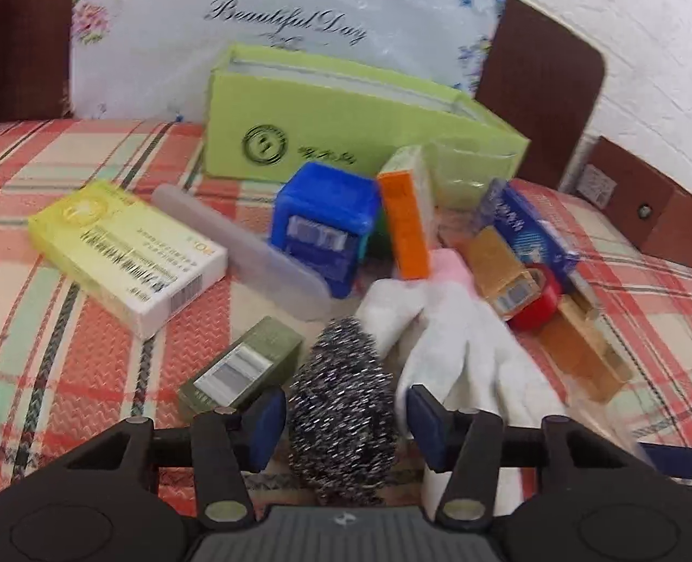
The point at <439, 218> is at a depth of 12.9 in.
The z-distance from the camera to the point at <538, 185> is 20.3 in.
From the lens, the point at <600, 107> is about 20.2 in away.
